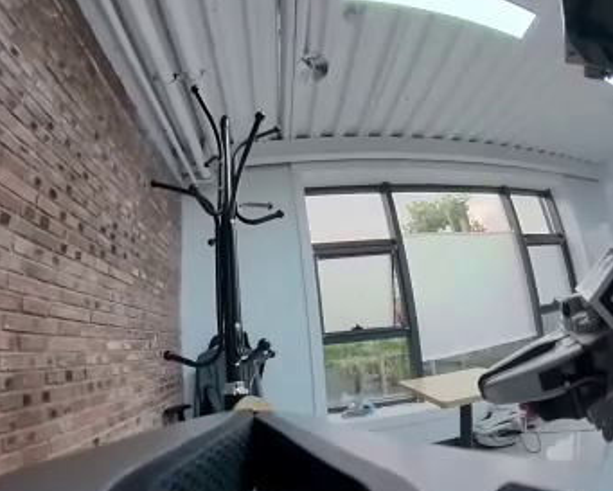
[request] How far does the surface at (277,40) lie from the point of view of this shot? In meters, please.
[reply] roughly 1.636 m
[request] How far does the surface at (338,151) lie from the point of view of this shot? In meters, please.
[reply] roughly 2.573 m
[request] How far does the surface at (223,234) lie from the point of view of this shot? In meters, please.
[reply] roughly 0.599 m
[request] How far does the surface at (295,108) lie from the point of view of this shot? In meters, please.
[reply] roughly 2.254 m
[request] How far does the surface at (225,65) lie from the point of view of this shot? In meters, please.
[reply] roughly 1.712 m
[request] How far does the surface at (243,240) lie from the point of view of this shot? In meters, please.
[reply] roughly 2.302 m
